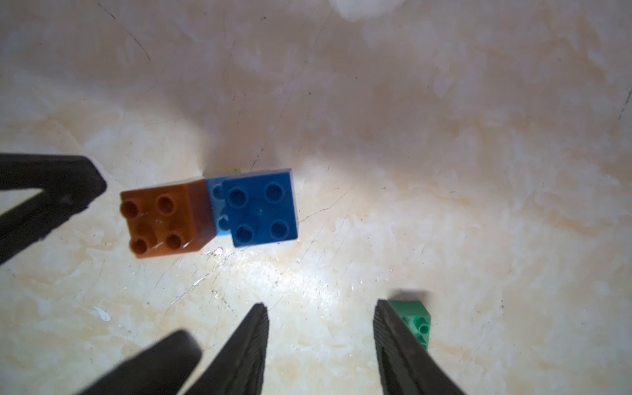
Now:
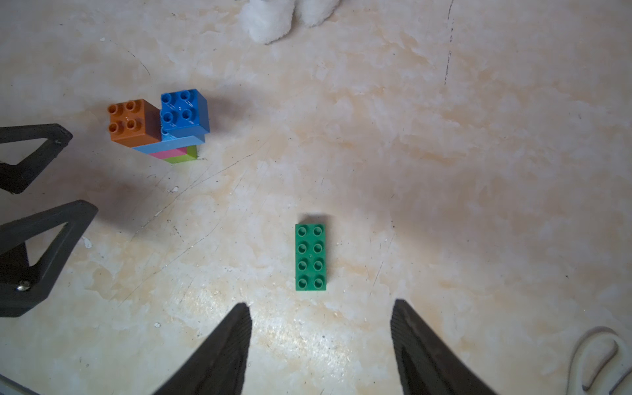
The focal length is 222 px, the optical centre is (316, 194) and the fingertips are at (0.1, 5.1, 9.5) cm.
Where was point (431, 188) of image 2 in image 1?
[558, 264]
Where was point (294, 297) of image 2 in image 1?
[375, 376]
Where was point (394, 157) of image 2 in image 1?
[522, 222]
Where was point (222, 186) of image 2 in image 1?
[286, 251]
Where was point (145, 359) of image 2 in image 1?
out of view
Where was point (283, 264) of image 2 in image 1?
[365, 343]
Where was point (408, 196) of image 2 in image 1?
[528, 271]
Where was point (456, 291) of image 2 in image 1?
[554, 372]
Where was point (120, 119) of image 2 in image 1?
[152, 232]
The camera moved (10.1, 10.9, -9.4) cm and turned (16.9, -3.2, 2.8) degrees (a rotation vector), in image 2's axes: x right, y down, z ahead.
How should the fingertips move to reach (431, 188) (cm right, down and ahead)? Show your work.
Match in image 1: (558, 264)
Lens distortion: small
Corrected for the turn = (558, 264) rotated by (-16.9, 3.2, -2.8) degrees = (634, 339)
Parallax in x = 634 - 431 = 203 px
Pixels from centre = 634 - 316 = 318 px
Depth = (focal length * move right - pixels from centre * move ahead) / parallax = (222 * 10.1 - 318 * (-9.4)) / 203 = (2242.2 - (-2989.2)) / 203 = 5231.4 / 203 = 25.8 cm
Right of the camera = (x - centre x) * depth / focal length = (431 - 316) * 25.8 / 222 = 13.4 cm
Down from the camera = (y - centre y) * depth / focal length = (188 - 194) * 25.8 / 222 = -0.7 cm
Offset = (right, down, depth) - fingertips = (13.4, -0.7, 25.8) - (0.1, 5.1, 9.5) = (13.3, -5.8, 16.3) cm
Between the fingers? no
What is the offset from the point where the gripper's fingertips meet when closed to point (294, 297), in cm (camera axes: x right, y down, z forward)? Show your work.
Match in image 1: (375, 376)
Lens distortion: small
Corrected for the turn = (375, 376) rotated by (-16.9, 3.2, -2.8) degrees = (430, 528)
Parallax in y = 528 - 297 = 231 px
Pixels from centre = 528 - 194 = 334 px
Depth = (focal length * move down - pixels from centre * move ahead) / parallax = (222 * 10.9 - 334 * (-9.4)) / 231 = (2419.8 - (-3139.6)) / 231 = 5559.4 / 231 = 24.1 cm
Right of the camera ≈ -2.5 cm
Down from the camera ≈ 10.4 cm
Offset = (right, down, depth) - fingertips = (-2.5, 10.4, 24.1) - (0.1, 5.1, 9.5) = (-2.6, 5.3, 14.6) cm
Between the fingers? no
